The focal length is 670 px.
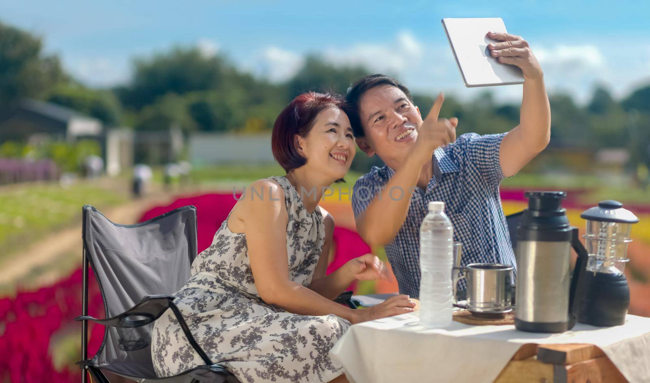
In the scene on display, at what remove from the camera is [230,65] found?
7300 centimetres

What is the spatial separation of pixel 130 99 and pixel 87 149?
28271mm

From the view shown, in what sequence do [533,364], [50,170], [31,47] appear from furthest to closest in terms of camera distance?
[31,47]
[50,170]
[533,364]

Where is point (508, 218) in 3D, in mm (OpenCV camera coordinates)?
(916, 137, 3338)

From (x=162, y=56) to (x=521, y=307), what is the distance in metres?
71.8

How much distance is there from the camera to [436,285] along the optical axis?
1.83m

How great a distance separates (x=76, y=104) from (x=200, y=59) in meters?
14.4

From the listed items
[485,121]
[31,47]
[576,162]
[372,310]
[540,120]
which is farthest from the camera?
[31,47]

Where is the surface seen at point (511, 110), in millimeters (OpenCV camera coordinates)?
(14232, -6161, 51062)

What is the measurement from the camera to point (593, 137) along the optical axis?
155 feet

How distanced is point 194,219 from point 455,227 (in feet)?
4.12

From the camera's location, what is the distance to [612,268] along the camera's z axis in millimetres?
1886

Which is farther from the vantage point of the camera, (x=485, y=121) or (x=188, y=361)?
(x=485, y=121)

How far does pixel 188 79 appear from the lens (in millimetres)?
68875

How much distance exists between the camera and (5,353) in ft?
8.93

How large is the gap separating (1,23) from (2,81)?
235 inches

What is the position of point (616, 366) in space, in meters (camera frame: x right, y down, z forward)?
(0.73, 0.44, 1.68)

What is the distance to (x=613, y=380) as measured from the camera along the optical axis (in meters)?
1.75

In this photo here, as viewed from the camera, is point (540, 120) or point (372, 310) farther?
point (540, 120)

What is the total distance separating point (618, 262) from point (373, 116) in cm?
120

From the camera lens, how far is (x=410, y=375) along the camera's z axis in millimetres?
1770

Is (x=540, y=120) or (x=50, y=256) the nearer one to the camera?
(x=540, y=120)

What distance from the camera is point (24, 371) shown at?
2.71 meters
